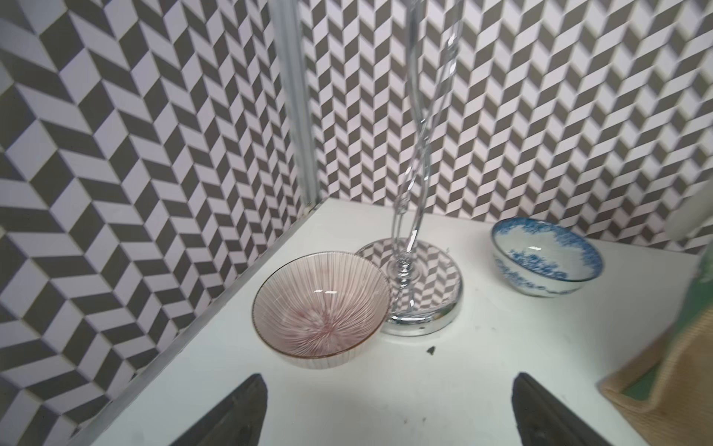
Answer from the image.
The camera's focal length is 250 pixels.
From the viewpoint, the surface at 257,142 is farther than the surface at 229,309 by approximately 8 centimetres.
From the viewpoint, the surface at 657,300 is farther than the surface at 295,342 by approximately 8 centimetres.
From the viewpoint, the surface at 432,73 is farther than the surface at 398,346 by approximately 12 centimetres.
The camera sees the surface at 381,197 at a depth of 51 centimetres.
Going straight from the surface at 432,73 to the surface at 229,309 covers 43 centimetres.
